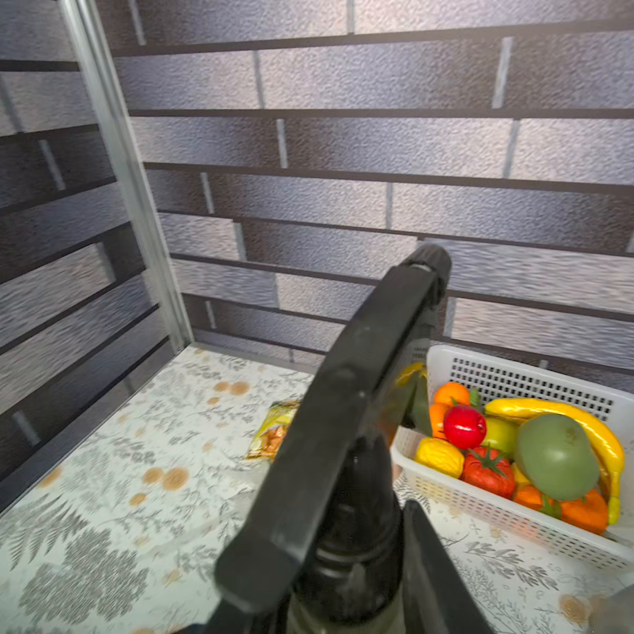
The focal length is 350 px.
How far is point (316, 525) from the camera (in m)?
0.058
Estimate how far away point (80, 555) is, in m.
0.484
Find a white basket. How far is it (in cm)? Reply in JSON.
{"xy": [504, 379], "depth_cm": 62.6}
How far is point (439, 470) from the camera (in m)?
0.502
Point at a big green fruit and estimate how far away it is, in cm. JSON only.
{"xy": [557, 460], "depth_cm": 43.4}
